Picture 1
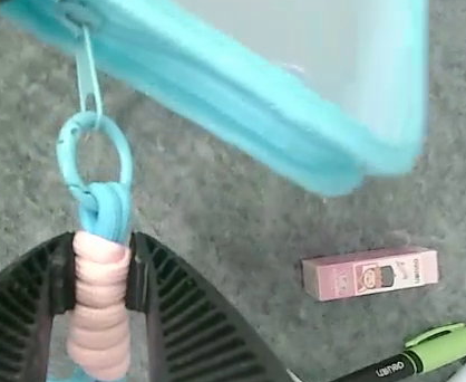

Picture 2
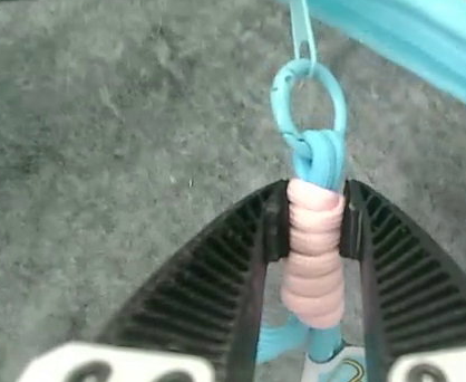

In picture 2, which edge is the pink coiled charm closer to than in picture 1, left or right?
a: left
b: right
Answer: b
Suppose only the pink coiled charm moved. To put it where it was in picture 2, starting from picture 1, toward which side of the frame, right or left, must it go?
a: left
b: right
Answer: b
